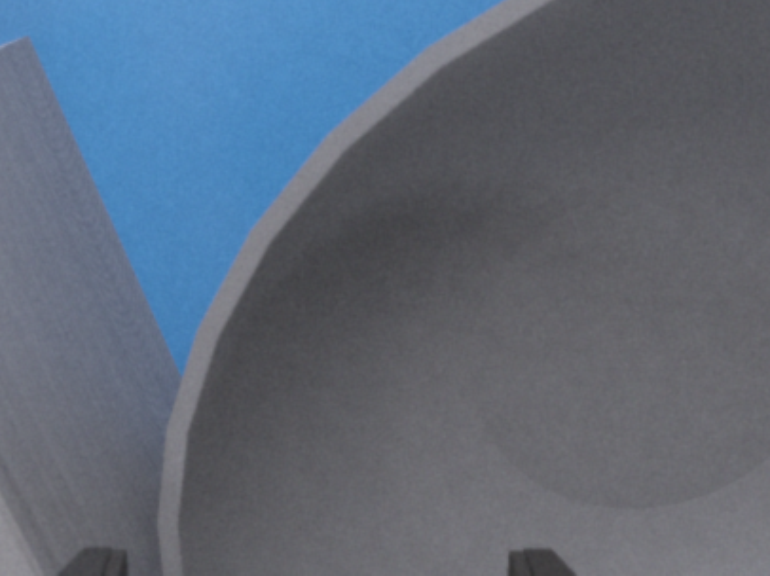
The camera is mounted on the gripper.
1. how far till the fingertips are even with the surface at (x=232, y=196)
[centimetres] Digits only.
7.9
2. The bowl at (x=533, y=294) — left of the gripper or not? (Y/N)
N.
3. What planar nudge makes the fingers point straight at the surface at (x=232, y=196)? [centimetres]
left 1.8, up 2.9
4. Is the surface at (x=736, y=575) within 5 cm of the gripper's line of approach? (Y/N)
N.
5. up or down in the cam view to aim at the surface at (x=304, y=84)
up
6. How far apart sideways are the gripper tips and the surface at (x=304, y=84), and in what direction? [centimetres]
left 0.3
